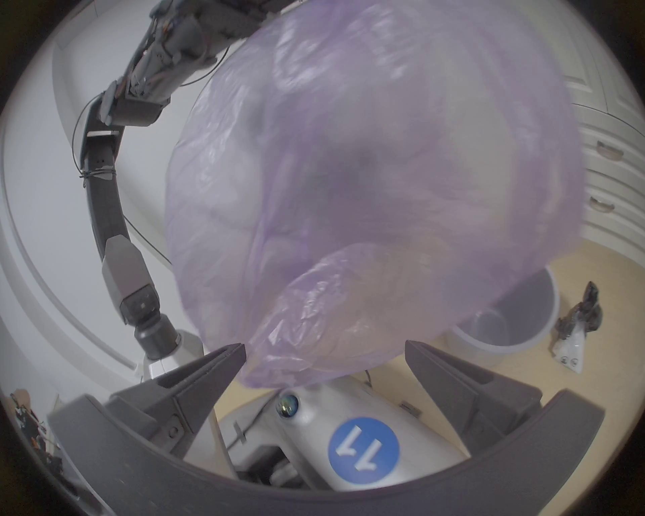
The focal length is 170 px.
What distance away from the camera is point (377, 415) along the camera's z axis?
0.18 metres
